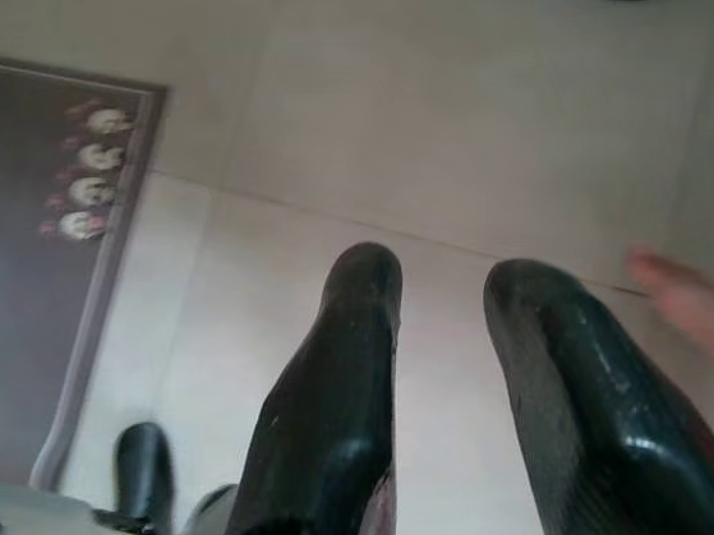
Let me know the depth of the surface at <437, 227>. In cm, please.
68.1 cm

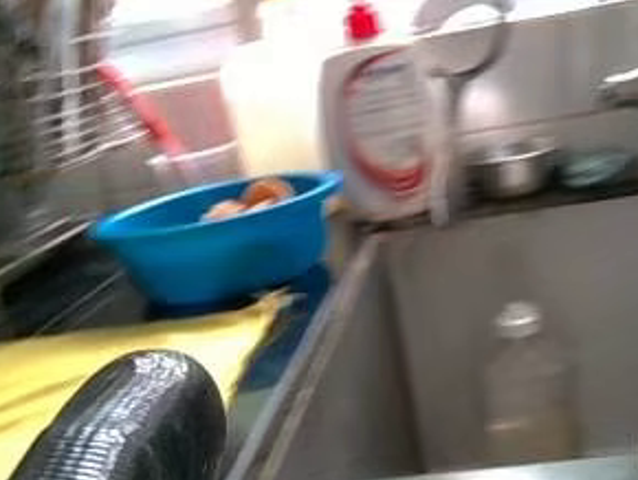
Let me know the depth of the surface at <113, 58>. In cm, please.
72.8 cm

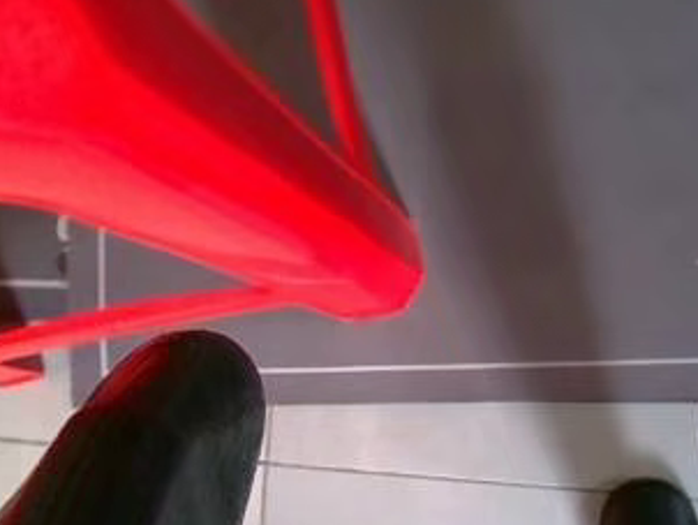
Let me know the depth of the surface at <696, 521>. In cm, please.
60.4 cm

